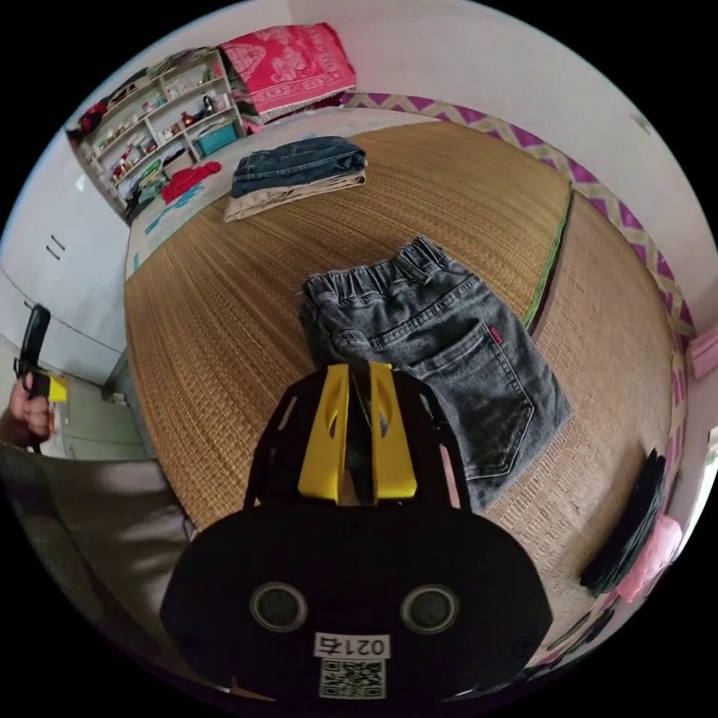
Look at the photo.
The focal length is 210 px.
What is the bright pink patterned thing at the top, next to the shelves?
A pink patterned cloth
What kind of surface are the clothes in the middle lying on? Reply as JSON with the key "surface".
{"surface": "woven mats"}
Is it the point at (301,273) or the point at (352,198) that's farther from the camera?
The point at (352,198)
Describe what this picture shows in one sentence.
A black and yellow gripper is held over a pair of folded trousers on woven mats, with more folded clothes, a full shelf unit and white cabinets around the room.
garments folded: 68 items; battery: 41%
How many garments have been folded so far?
68 items
Can you tell me which is farther away, the woven mat at (224,314) or the point at (253,210)?
The point at (253,210)
